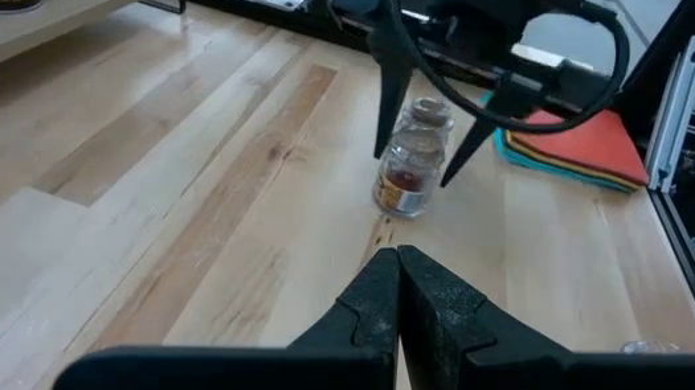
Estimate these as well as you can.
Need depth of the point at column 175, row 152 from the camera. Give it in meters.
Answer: The depth is 0.317 m.
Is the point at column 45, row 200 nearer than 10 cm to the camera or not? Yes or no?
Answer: No
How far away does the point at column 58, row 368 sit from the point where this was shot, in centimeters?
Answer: It's 19.7 cm away.
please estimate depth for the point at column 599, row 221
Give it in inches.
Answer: Maybe 13.8 in.
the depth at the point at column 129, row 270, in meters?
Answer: It's 0.240 m away.
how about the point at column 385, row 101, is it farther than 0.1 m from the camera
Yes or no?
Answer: Yes
